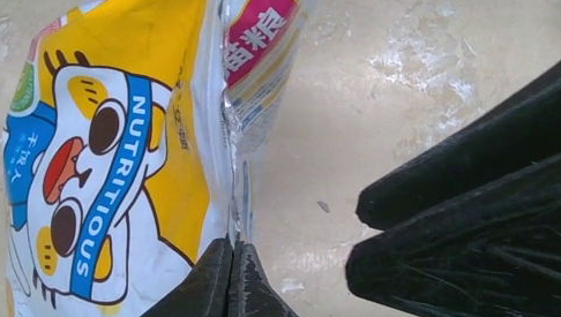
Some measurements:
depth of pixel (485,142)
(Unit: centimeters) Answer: 13.9 centimeters
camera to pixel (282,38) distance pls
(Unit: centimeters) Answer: 18.6 centimeters
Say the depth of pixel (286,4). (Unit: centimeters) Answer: 17.7 centimeters
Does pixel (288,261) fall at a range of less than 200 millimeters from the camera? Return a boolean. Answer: False
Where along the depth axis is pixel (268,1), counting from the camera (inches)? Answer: 6.8 inches
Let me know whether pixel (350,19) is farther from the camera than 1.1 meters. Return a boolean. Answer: False
